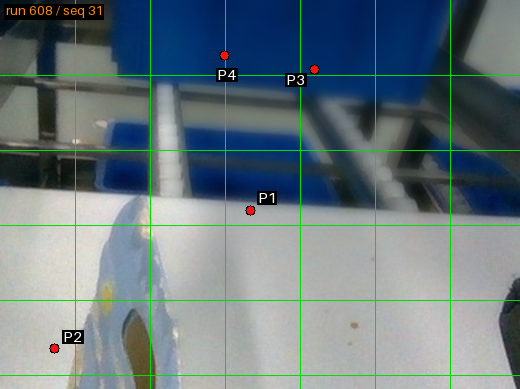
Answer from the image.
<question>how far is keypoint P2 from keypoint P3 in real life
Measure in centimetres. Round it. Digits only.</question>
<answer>63</answer>
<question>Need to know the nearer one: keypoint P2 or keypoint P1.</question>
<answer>keypoint P2</answer>
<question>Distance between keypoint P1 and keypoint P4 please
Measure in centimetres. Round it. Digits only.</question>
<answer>44</answer>
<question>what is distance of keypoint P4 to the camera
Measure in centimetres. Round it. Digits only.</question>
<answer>87</answer>
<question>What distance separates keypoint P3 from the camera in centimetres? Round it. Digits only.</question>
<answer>91</answer>
